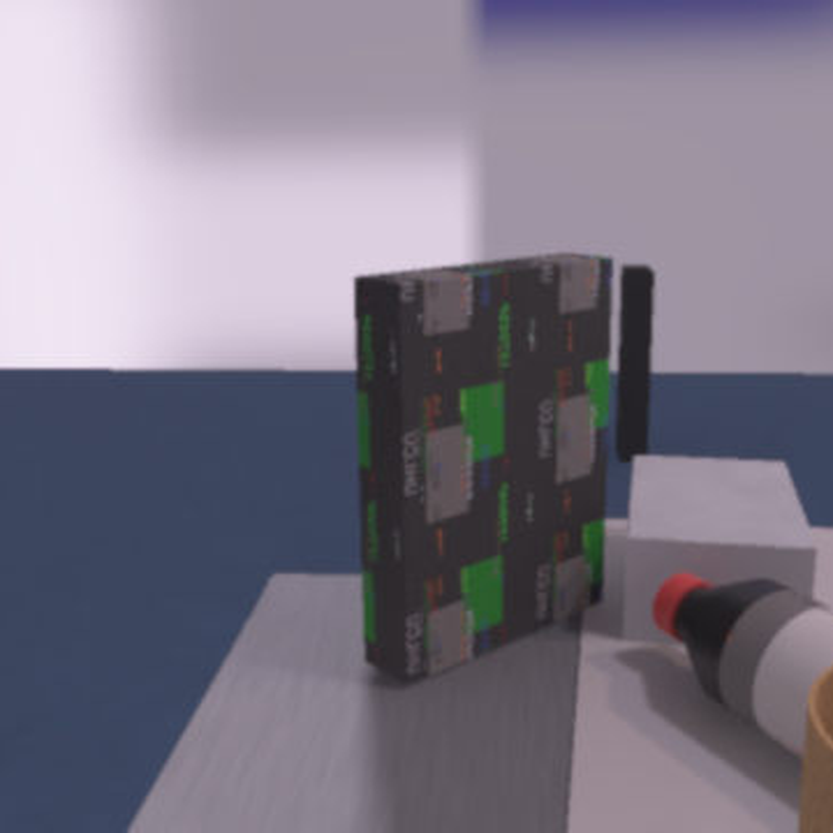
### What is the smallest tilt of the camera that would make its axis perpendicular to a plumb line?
14°

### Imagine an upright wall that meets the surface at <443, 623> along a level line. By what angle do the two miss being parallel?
0°

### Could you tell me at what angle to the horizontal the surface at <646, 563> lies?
90°

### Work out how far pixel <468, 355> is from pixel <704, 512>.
6.4 inches

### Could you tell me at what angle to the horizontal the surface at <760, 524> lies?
0°

